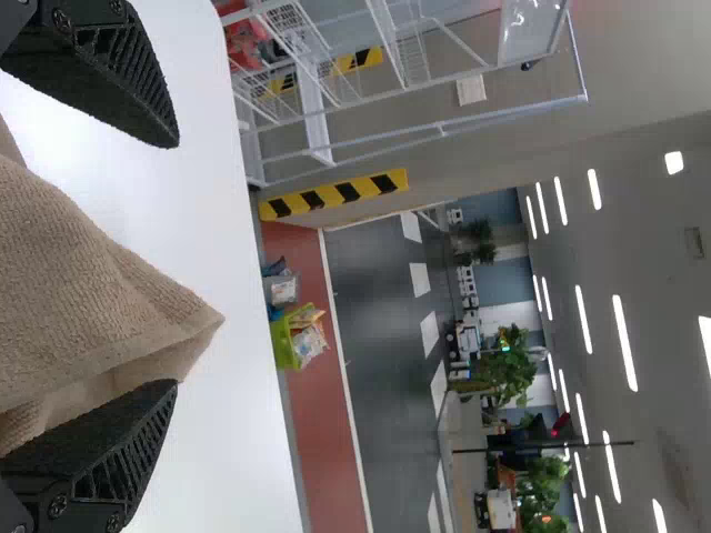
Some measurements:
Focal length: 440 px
From the viewpoint of this photo, the spot at pixel 270,208 is 2.30 meters away.
Looking through the camera, the spot at pixel 230,252 is about 0.50 meters away.
Looking through the camera, the spot at pixel 417,92 is about 2.08 meters away.
Seen from the camera, the spot at pixel 656,197 lies at a depth of 3.99 meters.
Between the spot at pixel 276,418 and the spot at pixel 666,222, the one more in the foreground is the spot at pixel 276,418.
